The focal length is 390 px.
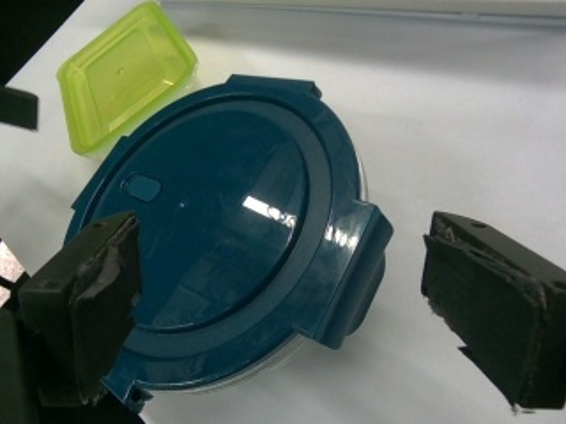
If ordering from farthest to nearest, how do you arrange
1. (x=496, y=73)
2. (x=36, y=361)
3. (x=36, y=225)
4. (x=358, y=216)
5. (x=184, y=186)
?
(x=36, y=225), (x=496, y=73), (x=184, y=186), (x=358, y=216), (x=36, y=361)

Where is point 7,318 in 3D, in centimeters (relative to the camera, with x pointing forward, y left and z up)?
(6.2, 4.8, -1.9)

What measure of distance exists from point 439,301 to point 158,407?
172 millimetres

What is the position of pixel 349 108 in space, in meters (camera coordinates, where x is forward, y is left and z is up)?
(0.251, -0.042, 0.066)

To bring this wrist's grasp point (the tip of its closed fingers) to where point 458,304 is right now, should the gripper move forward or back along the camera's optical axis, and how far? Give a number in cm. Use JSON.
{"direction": "back", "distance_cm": 2.6}

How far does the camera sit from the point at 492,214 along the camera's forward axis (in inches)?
7.41

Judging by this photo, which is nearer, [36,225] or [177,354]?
[177,354]

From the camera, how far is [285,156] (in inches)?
6.06

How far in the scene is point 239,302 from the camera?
0.13 m

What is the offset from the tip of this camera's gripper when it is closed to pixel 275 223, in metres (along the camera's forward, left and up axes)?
(0.028, 0.002, 0.004)

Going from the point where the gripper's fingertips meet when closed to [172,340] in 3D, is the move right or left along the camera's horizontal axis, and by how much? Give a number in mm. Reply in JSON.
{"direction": "left", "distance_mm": 38}

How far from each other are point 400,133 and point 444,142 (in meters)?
0.03

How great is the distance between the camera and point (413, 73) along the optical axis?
0.24 metres

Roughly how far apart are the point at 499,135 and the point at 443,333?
0.11 meters

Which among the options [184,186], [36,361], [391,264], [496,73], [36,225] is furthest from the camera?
[36,225]

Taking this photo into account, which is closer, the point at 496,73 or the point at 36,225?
the point at 496,73

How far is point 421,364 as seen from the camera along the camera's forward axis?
169mm

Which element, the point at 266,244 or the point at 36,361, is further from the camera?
the point at 266,244

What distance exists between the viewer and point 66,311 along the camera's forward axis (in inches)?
2.50

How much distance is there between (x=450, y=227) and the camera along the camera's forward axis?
0.09 meters

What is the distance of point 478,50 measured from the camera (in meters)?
0.24

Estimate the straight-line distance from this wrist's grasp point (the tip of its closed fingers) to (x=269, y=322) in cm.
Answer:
2.9

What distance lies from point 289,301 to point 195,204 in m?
0.06

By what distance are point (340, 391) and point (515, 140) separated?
149 millimetres

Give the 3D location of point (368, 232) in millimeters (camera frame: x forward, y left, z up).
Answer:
(125, -27, -6)

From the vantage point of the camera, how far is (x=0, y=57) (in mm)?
1035
